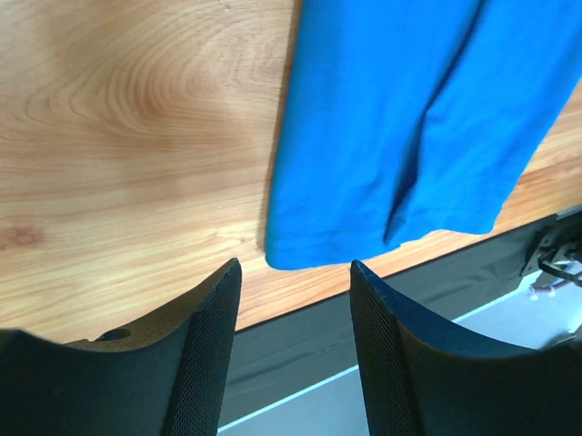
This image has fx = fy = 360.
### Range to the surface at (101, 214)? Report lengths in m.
0.154

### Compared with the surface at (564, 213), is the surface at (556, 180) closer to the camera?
Yes.

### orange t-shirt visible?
No.

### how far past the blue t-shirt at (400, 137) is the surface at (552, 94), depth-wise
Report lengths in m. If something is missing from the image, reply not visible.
0.033

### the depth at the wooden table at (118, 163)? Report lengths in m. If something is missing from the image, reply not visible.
0.145

